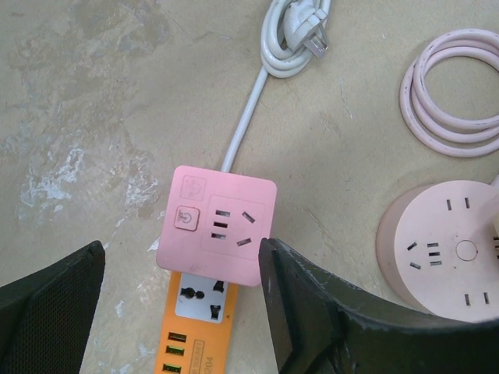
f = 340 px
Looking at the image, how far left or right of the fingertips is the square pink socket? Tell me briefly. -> From here, 1.7 cm right.
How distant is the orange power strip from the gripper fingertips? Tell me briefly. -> Close to 11.9 cm.
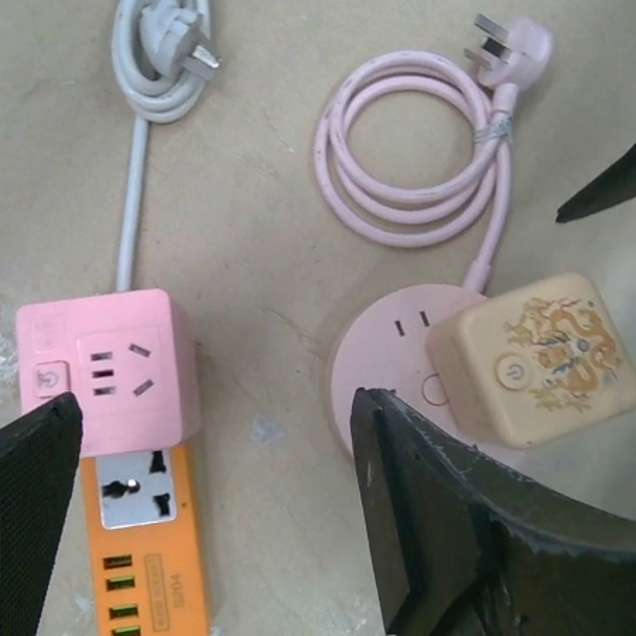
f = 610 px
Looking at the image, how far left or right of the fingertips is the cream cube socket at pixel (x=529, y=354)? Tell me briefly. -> From here, 10.9 cm right.
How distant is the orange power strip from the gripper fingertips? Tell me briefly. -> Close to 15.8 cm.
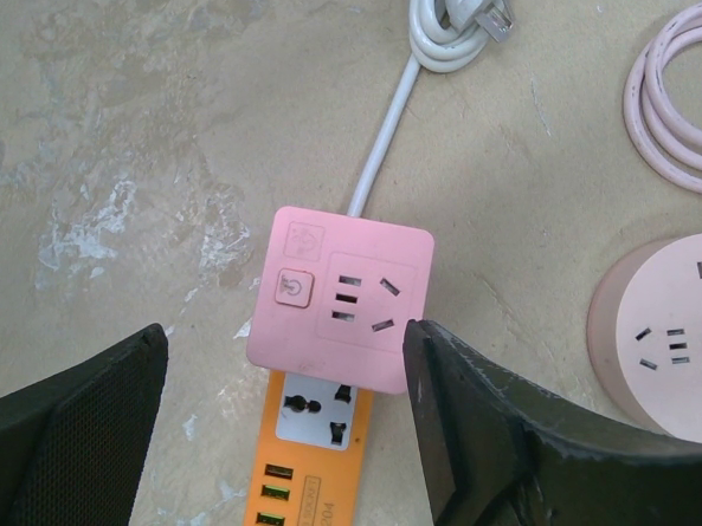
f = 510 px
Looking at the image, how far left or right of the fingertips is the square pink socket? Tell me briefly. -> From here, 1.6 cm right.
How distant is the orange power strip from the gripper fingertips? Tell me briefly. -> Close to 11.3 cm.
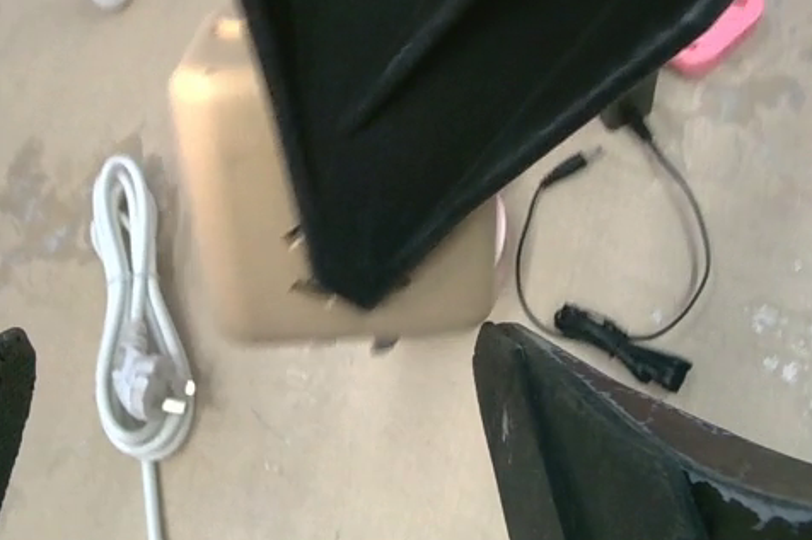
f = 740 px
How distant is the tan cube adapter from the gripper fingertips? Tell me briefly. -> Close to 1.3 cm.
